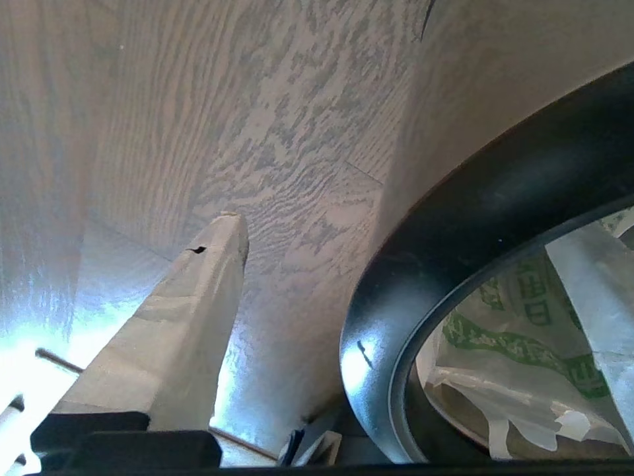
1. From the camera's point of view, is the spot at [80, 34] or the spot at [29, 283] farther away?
spot at [29, 283]
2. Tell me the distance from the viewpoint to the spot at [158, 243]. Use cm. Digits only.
63.6
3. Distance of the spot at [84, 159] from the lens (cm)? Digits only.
57.4
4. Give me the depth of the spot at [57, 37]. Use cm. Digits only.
47.9
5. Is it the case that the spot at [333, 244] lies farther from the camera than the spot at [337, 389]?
no
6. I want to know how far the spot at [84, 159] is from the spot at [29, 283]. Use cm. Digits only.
35.3
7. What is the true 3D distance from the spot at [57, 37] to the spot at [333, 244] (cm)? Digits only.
37.2
